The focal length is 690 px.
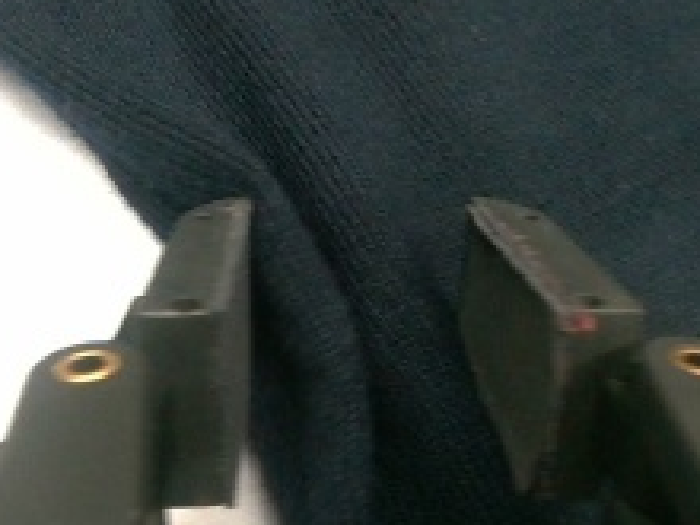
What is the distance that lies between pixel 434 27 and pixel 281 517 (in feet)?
0.351

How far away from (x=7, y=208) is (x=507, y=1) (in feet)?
0.386

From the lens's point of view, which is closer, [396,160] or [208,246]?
[208,246]

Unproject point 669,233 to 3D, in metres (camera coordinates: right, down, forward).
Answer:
(0.069, -0.006, 0.153)

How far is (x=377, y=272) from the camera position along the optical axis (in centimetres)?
12.4

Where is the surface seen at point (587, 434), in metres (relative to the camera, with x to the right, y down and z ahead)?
(0.029, 0.021, 0.084)

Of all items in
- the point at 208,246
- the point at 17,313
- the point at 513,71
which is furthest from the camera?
the point at 513,71

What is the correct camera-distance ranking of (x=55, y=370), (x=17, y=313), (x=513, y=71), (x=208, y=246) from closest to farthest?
(x=55, y=370)
(x=208, y=246)
(x=17, y=313)
(x=513, y=71)

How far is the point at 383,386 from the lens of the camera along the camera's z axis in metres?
0.118

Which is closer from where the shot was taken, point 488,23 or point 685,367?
point 685,367

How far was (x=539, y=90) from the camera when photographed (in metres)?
0.156

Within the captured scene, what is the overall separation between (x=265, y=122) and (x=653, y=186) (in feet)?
0.285

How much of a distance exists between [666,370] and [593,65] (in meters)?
0.107

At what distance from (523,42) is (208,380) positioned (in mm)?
116

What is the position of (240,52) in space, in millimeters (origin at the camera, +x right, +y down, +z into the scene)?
(-21, -40, 135)

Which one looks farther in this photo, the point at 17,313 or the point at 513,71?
the point at 513,71

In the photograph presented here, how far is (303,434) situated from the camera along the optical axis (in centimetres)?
11.3

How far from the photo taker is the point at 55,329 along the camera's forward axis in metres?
0.121

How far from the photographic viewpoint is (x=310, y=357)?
0.115 meters

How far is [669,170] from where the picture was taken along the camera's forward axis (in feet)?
0.517

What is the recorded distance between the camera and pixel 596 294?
0.085m

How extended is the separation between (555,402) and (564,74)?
0.100 m

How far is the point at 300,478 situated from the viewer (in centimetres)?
11.4
